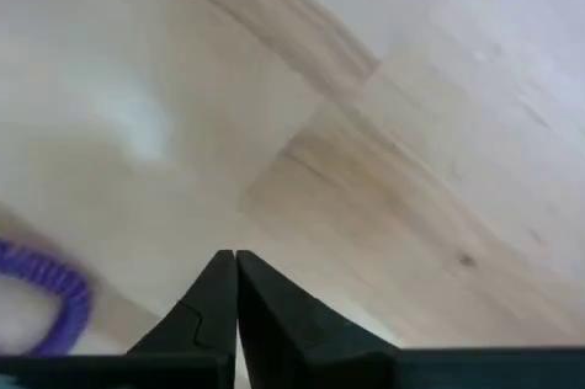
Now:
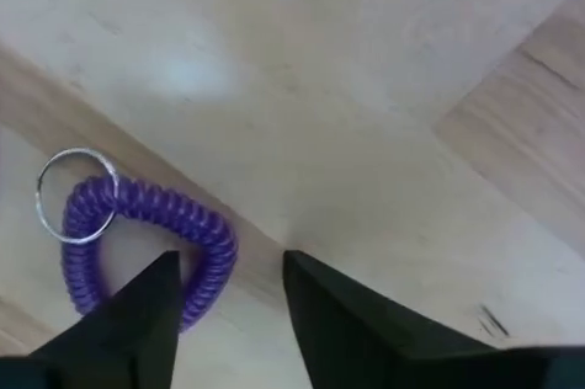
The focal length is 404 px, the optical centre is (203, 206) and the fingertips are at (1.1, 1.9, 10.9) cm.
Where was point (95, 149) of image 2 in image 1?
out of view
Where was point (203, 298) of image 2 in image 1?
[62, 341]
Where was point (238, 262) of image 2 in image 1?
[94, 312]
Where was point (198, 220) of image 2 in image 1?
[58, 277]
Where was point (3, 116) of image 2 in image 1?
out of view
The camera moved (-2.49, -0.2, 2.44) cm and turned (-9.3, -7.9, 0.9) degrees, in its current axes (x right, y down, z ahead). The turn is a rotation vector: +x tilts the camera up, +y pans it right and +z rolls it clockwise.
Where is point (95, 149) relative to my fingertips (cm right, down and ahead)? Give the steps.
In image 1: out of view, so can't triangulate
Depth ≈ 9.9 cm
Right of the camera = (x - centre x) * depth / focal length = (95 - 203) * 9.9 / 404 = -2.6 cm
Down from the camera = (y - centre y) * depth / focal length = (149 - 206) * 9.9 / 404 = -1.4 cm
From the fingertips = (right, down, depth) - fingertips = (-2.6, -1.4, 9.9) - (1.1, 1.9, 10.9) = (-3.7, -3.3, -1.0) cm
Between the fingers? no
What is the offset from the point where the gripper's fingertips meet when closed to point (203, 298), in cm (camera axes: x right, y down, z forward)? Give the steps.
In image 1: (62, 341)
Lens distortion: small
Without the rotation = (62, 341) rotated by (9.3, 7.9, -0.9) degrees = (128, 269)
Shift in x = 128 - 203 = -75 px
Pixels from centre = 128 - 203 = -75 px
Depth = (focal length * move right - pixels from centre * move ahead) / shift = (404 * (-2.49) - (-75) * 2.44) / (-75) = (-1005.96 - (-183)) / (-75) = -822.96 / (-75) = 11.0 cm
Right of the camera = (x - centre x) * depth / focal length = (203 - 203) * 11.0 / 404 = 0.0 cm
Down from the camera = (y - centre y) * depth / focal length = (298 - 206) * 11.0 / 404 = 2.5 cm
From the fingertips = (right, down, depth) - fingertips = (0.0, 2.5, 11.0) - (1.1, 1.9, 10.9) = (-1.1, 0.6, 0.1) cm
Between the fingers? yes
